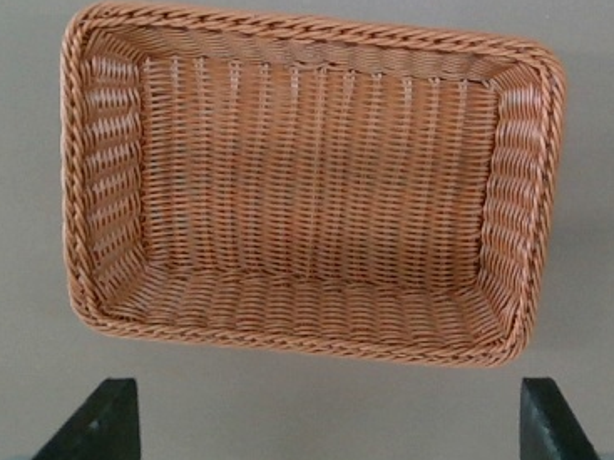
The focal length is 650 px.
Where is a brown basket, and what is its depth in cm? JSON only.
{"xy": [301, 183], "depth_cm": 50.8}
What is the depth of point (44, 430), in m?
0.555
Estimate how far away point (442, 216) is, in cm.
51.2
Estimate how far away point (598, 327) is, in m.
0.538
